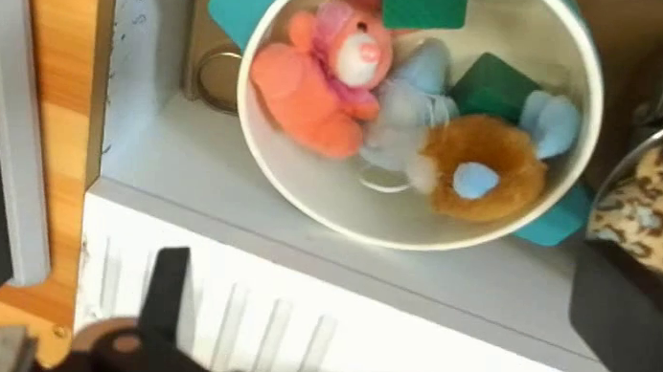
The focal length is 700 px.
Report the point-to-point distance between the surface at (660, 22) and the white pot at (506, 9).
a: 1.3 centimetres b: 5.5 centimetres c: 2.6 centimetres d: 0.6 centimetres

b

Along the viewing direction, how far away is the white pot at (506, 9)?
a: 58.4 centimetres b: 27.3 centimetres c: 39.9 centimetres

b

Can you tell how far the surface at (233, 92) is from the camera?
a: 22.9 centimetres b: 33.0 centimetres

b

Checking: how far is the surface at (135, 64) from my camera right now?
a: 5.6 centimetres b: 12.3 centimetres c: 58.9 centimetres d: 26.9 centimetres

d

